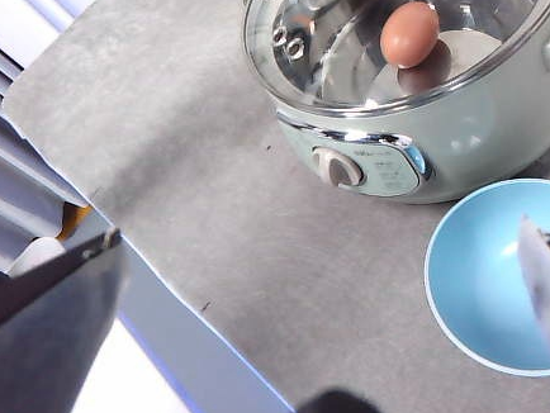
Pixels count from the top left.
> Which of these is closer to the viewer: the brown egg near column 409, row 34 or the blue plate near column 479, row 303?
Closer: the blue plate
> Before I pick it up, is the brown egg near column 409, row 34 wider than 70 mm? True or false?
false
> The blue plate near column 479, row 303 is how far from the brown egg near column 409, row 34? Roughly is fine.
About 201 mm.
